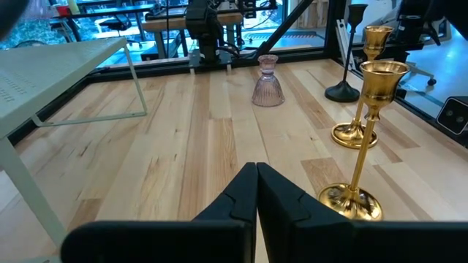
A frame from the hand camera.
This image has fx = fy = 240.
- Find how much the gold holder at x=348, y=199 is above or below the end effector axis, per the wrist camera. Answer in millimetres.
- Down: 101 mm.
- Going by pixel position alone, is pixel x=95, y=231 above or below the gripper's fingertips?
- Below.
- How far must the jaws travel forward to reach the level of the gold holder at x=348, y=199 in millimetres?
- 123 mm.
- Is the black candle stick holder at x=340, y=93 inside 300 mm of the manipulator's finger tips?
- No.
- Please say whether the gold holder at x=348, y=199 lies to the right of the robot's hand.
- Yes.
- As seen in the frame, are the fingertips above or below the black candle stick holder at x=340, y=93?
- Below.
